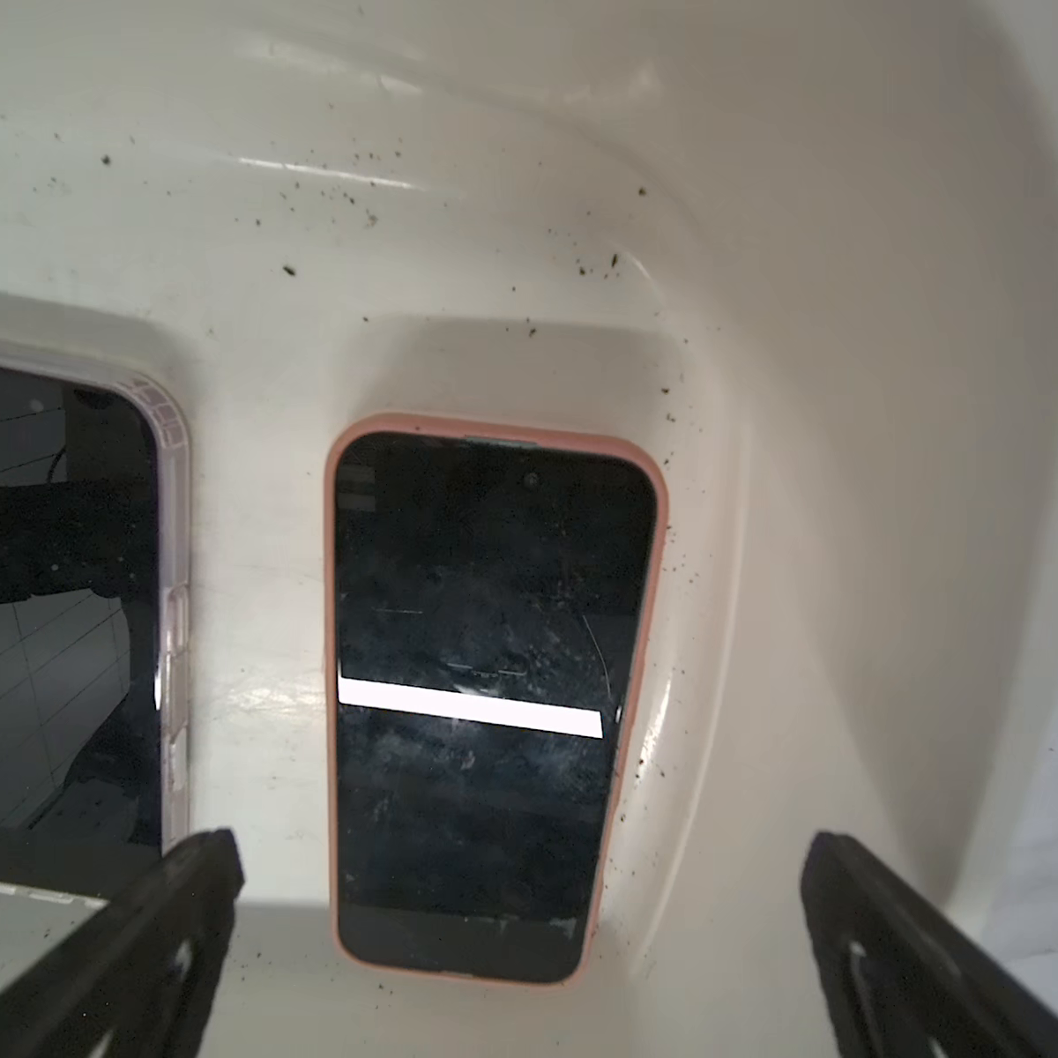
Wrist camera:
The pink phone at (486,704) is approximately 0.08 metres in width.
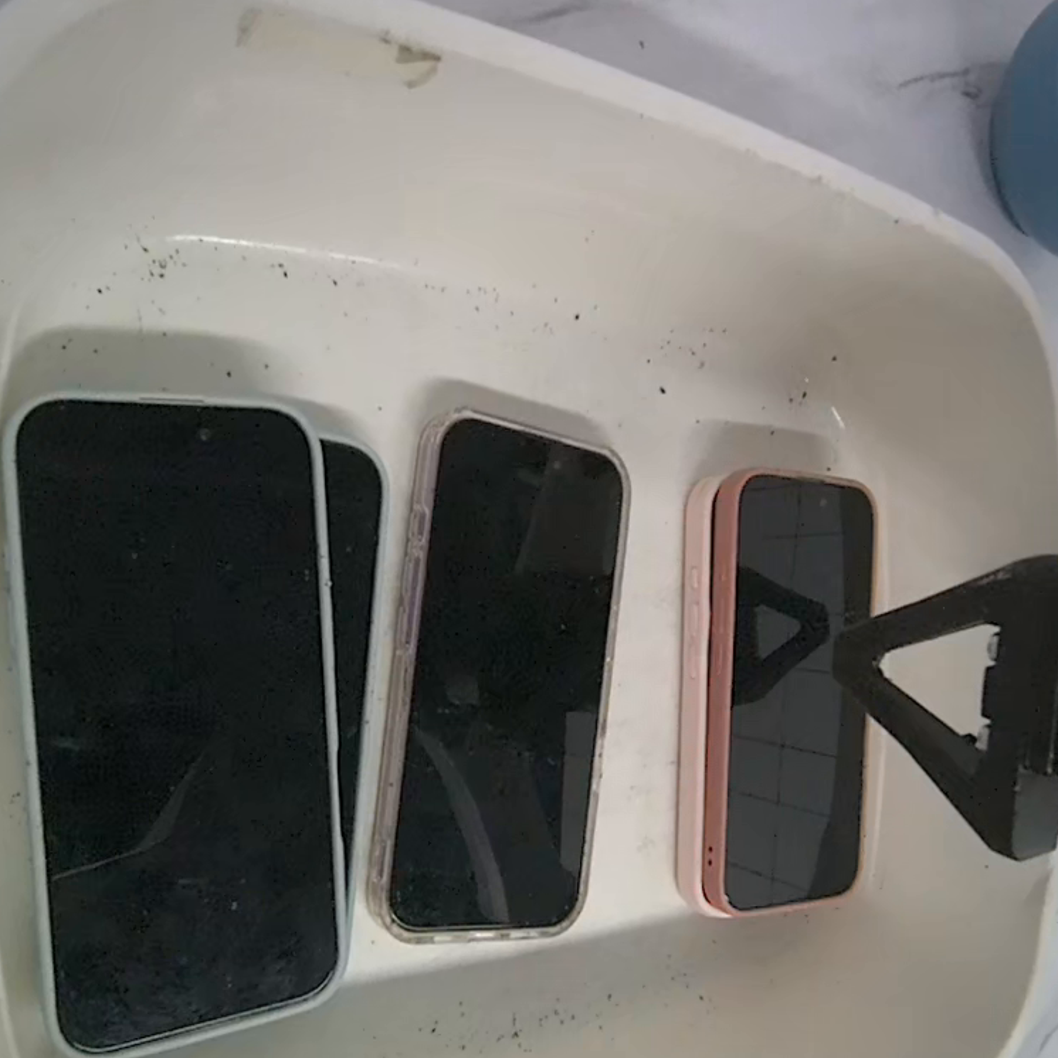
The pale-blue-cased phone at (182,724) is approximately 0.07 metres in width.
